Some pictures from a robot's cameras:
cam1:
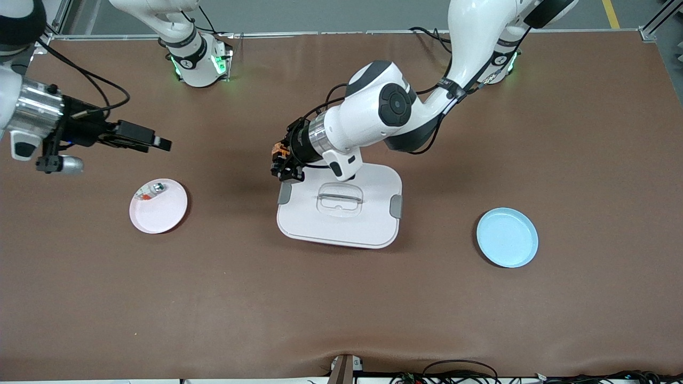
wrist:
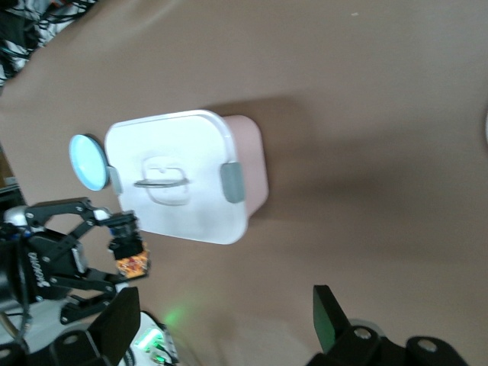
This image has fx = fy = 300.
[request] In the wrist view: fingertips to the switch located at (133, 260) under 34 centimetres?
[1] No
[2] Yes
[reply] [2] Yes
